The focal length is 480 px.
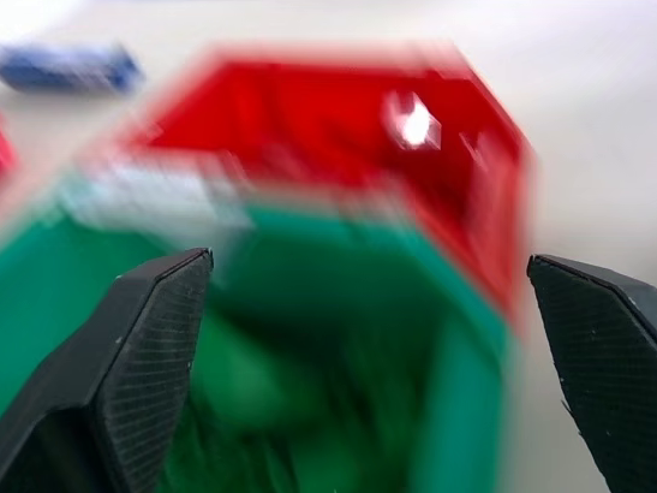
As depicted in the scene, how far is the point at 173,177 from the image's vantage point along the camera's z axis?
0.187 m

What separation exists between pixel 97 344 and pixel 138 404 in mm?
10

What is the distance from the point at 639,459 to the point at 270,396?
13.9 centimetres

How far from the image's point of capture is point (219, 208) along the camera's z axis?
176 millimetres

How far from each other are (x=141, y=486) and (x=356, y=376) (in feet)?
0.401

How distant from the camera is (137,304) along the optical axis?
71 millimetres

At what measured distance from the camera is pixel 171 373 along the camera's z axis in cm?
7.7

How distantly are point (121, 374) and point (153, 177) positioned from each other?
0.140 m

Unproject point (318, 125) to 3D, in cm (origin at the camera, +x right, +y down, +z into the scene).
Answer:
(-0.6, -7.2, 28.0)

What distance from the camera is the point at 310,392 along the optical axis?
182mm

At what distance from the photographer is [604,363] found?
7.4 cm

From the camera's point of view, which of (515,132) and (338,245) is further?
(515,132)

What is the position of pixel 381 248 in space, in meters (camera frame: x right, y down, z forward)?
(0.017, 0.001, 0.154)

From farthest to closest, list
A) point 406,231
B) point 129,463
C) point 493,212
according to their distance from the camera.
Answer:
point 493,212 → point 406,231 → point 129,463

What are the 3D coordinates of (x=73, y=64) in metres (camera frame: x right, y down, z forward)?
(-0.263, -0.189, 0.486)

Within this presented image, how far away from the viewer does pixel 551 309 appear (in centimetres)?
9.2

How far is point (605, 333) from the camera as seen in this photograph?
0.074 m

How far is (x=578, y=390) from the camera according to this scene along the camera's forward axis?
0.081 m

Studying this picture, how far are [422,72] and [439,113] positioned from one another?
2.3 cm

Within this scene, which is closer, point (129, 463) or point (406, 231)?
point (129, 463)

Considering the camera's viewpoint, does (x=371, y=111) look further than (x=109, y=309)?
Yes

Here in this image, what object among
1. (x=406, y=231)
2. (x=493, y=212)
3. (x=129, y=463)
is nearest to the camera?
(x=129, y=463)
